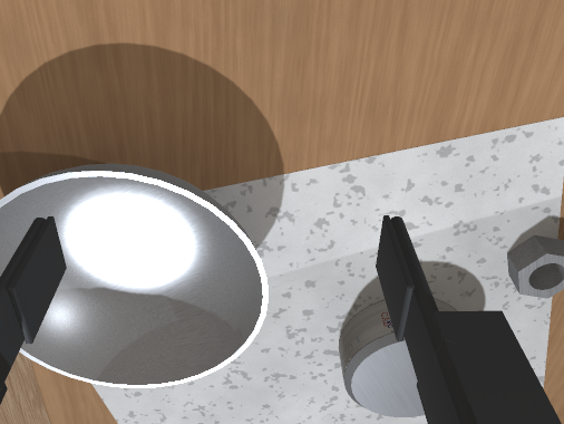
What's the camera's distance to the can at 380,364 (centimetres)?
32.9
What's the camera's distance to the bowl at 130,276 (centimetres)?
32.1
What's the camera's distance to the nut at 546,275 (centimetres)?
32.9
